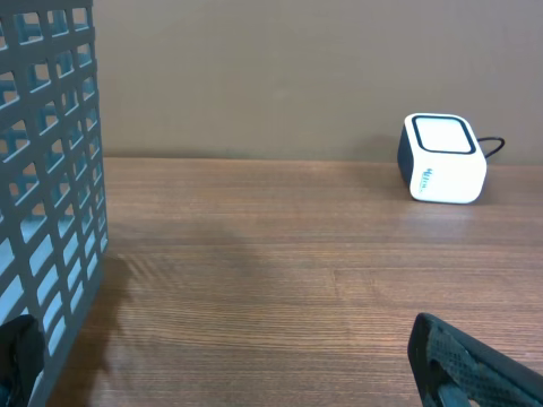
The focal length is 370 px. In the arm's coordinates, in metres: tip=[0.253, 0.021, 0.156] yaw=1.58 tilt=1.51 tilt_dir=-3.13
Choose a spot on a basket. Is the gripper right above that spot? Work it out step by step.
Basket: at (1, 231)
Where the gripper would land: below the image
Error right in the image ≈ -0.102 m
Error up in the image ≈ 0.072 m
Image right, in the arm's axes = (cos(yaw), sin(yaw)) = (cos(1.58), sin(1.58)) = (-0.009, 1.000)
Image up, in the arm's axes = (-sin(yaw), cos(yaw)) = (-1.000, -0.009)
Move = error right · image right + error up · image up = -0.102 · (-0.009, 1.000) + 0.072 · (-1.000, -0.009) = (-0.071, -0.103) m
Target = tip + move = (0.253, 0.021) + (-0.071, -0.103) = (0.182, -0.082) m
Length of the move = √((-0.071)² + (-0.103)²) = 0.125 m
Lined up (within 0.02 m)? 0.125 ≥ 0.02, so no
